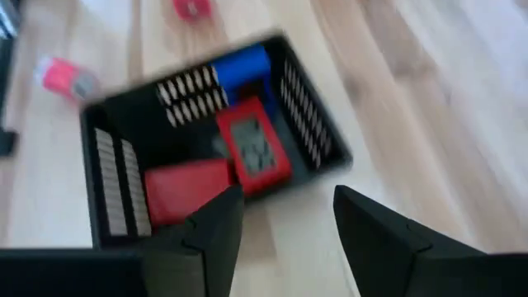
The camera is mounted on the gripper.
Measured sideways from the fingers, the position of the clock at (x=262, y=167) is 11mm to the left.
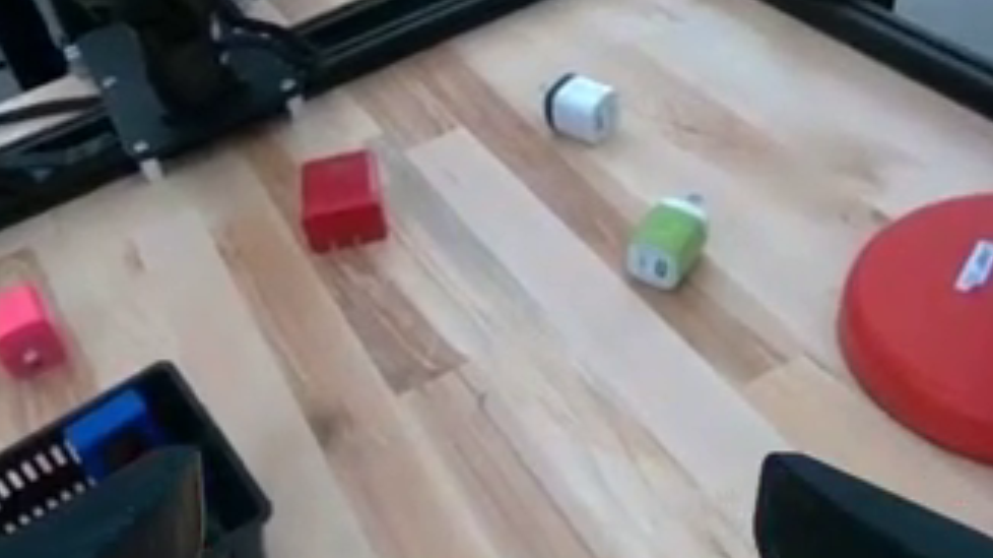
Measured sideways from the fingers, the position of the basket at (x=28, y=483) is 170mm to the left.
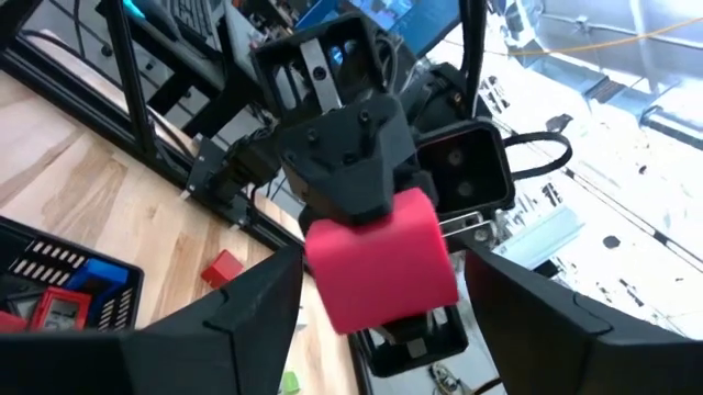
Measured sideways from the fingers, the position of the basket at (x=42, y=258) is 294mm to the left.
